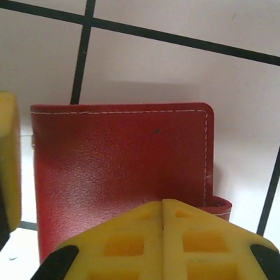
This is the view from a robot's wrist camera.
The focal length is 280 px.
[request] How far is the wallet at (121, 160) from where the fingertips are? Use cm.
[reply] Approx. 2.9cm
